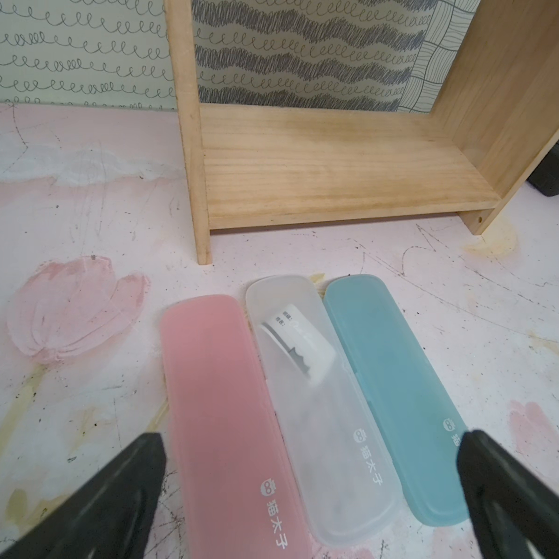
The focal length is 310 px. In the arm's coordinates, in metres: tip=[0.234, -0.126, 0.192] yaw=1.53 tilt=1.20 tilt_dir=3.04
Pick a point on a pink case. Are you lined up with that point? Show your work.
Pink case: at (244, 515)
Going straight down, the gripper lands at: (273, 514)
Gap right in the picture ≈ -0.019 m
Gap up in the picture ≈ -0.001 m
Picture right, in the arm's axes = (cos(yaw), sin(yaw)) = (cos(1.53), sin(1.53)) = (0.041, 0.999)
Picture up, in the arm's axes = (-sin(yaw), cos(yaw)) = (-0.999, 0.041)
Move = gap right · picture right + gap up · picture up = -0.019 · (0.041, 0.999) + (-0.001) · (-0.999, 0.041) = (0.000, -0.019) m
Goal = tip + move = (0.234, -0.126) + (0.000, -0.019) = (0.234, -0.145) m
Length of the move = √(0.000² + (-0.019)²) = 0.019 m
Lined up (within 0.02 m)? 0.019 < 0.02, so yes
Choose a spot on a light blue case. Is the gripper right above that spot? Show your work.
Light blue case: at (421, 424)
Going straight down, the gripper lands at: (273, 514)
Gap right in the picture ≈ 0.121 m
Gap up in the picture ≈ 0.061 m
Picture right, in the arm's axes = (cos(yaw), sin(yaw)) = (cos(1.53), sin(1.53)) = (0.041, 0.999)
Picture up, in the arm's axes = (-sin(yaw), cos(yaw)) = (-0.999, 0.041)
Move = gap right · picture right + gap up · picture up = 0.121 · (0.041, 0.999) + 0.061 · (-0.999, 0.041) = (-0.056, 0.123) m
Goal = tip + move = (0.234, -0.126) + (-0.056, 0.123) = (0.178, -0.003) m
Length of the move = √((-0.056)² + 0.123²) = 0.135 m
Lined up (within 0.02 m)? 0.135 ≥ 0.02, so no
